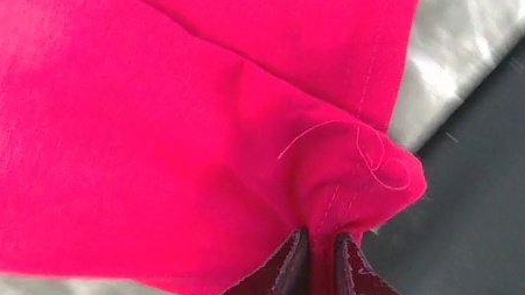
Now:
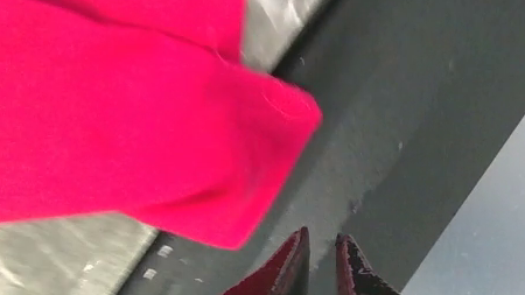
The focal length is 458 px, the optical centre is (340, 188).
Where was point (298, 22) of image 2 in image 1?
[453, 95]
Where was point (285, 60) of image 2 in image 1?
[433, 138]
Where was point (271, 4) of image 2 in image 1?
[430, 73]
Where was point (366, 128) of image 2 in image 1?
[504, 221]
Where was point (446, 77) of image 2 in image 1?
out of view
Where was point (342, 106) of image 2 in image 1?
[483, 193]
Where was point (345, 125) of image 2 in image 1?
[483, 214]
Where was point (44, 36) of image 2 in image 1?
[198, 78]
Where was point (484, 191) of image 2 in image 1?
out of view
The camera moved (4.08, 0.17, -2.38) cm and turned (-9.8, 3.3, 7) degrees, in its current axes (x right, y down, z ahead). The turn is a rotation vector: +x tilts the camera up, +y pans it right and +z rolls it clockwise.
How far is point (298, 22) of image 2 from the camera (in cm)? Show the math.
Same point in image 1: (453, 95)
Lens distortion: small
Corrected for the turn = (453, 95) rotated by (9.8, -3.3, -7) degrees = (413, -1)
Shift in x = 413 − 298 = 115 px
Pixels from centre = 413 − 340 = 73 px
Depth = (focal length × move right − pixels from centre × move ahead) ÷ shift = (458 × 4.08 − 73 × (-2.38)) ÷ 115 = (1868.64 − (-173.74)) ÷ 115 = 2042.38 ÷ 115 = 17.8 cm
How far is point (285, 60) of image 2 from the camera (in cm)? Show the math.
Same point in image 1: (433, 138)
Lens distortion: small
Corrected for the turn = (433, 138) rotated by (9.8, -3.3, -7) degrees = (397, 48)
Shift in x = 397 − 285 = 112 px
Pixels from centre = 397 − 340 = 57 px
Depth = (focal length × move right − pixels from centre × move ahead) ÷ shift = (458 × 4.08 − 57 × (-2.38)) ÷ 112 = (1868.64 − (-135.66)) ÷ 112 = 2004.3 ÷ 112 = 17.9 cm
